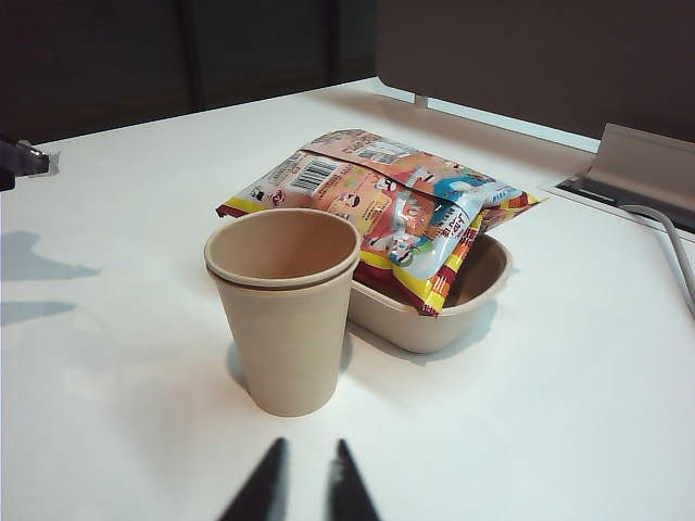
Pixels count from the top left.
Query: Depth of the point at (324, 54) minus depth of the point at (609, 129)? Answer in a sentence.
Result: It's 117.3 inches deeper.
Query: Any idea how far the point at (658, 434) is from the point at (609, 129)? Tell me briefly.
Result: About 16.4 inches, straight-line.
Query: Estimate, in the real 3D scene, the distance from the point at (338, 469) to the point at (324, 54). Tell me briefly.
Result: Approximately 144.5 inches.
Query: i need the depth for the point at (363, 66)
Answer in a sentence.
Result: That's 149.5 inches.
Query: whether the point at (29, 211) is farther from the viewer than the point at (165, 410)
(yes/no)
Result: Yes.
